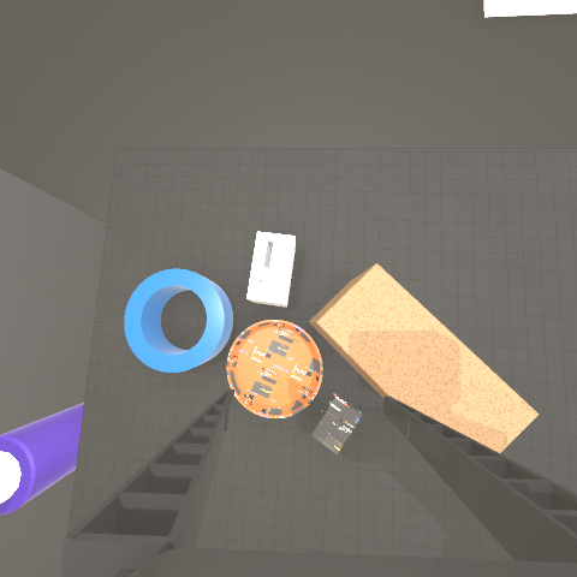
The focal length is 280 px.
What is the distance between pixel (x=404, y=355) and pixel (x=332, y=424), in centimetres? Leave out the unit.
13.5
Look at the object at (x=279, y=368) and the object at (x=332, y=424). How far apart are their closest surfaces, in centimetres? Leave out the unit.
1.9
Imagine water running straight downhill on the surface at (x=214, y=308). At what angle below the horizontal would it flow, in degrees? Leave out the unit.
1
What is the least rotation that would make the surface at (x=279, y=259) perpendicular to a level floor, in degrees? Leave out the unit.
90
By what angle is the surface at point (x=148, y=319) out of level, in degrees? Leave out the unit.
90
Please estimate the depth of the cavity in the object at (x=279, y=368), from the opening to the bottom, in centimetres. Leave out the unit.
1.4
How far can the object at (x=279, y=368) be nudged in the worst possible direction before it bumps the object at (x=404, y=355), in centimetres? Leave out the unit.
1.1
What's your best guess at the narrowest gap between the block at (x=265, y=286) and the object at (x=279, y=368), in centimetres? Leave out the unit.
1.6
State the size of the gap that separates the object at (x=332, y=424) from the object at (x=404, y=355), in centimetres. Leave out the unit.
3.0
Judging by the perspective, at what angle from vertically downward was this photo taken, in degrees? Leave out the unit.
7
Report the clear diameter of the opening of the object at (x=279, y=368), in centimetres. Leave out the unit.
10.7
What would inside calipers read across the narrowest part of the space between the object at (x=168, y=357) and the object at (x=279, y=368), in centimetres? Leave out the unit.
1.0
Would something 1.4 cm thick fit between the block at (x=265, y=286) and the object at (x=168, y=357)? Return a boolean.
true
